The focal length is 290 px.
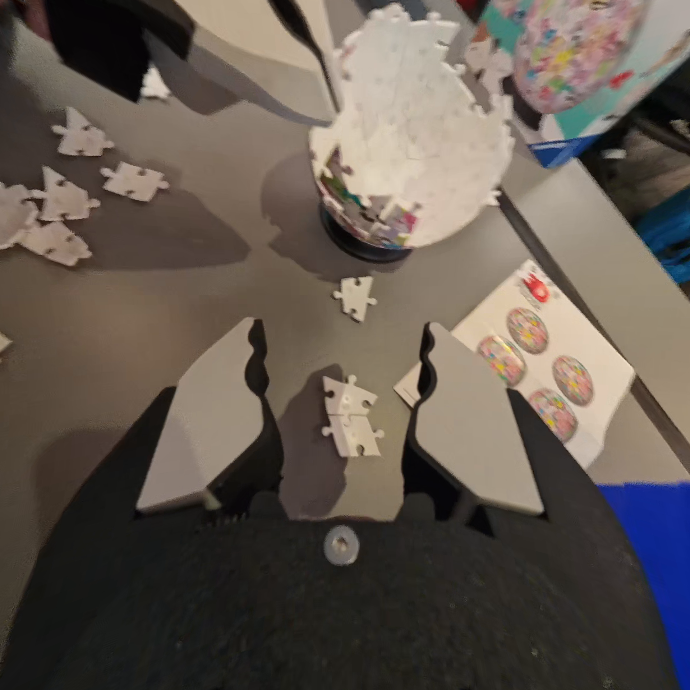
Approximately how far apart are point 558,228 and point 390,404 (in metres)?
0.291

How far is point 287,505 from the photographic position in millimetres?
171

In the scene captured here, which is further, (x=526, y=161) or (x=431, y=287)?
(x=526, y=161)

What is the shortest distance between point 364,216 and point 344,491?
0.170 meters

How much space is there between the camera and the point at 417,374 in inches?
8.69

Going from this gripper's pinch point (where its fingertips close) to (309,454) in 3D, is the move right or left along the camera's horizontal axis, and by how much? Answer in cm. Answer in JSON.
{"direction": "left", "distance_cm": 2.2}

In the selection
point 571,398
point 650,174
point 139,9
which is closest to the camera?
point 139,9

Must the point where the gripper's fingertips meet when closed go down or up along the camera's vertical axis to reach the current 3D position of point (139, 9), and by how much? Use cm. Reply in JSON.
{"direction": "up", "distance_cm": 7.8}

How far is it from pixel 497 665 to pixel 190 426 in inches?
2.86

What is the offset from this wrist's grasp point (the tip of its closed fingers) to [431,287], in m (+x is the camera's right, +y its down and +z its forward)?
(0.075, -0.039, 0.108)

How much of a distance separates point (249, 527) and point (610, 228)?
479mm

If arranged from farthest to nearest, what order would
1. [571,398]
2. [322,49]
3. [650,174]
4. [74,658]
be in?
[650,174] → [571,398] → [322,49] → [74,658]

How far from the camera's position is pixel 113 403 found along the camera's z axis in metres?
0.165

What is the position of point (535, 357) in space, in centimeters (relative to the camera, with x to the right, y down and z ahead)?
(16.8, 1.1, 25.5)

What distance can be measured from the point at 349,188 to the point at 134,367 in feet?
0.537

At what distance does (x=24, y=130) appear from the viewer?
0.201 m

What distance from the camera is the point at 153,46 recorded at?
0.103 metres

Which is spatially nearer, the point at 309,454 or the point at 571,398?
the point at 309,454

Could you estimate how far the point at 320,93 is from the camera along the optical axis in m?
0.109

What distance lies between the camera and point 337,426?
0.190 metres

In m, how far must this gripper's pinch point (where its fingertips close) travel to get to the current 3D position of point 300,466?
0.097

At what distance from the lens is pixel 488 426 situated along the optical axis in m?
0.076

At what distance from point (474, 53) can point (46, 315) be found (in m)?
0.525

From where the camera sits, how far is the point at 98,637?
3.9 centimetres

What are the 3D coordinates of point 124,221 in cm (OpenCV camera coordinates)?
(-15.2, -8.5, 20.0)

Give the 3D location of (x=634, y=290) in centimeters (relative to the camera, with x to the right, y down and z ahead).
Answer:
(32.2, -6.0, 32.1)

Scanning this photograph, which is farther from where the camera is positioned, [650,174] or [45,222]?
[650,174]
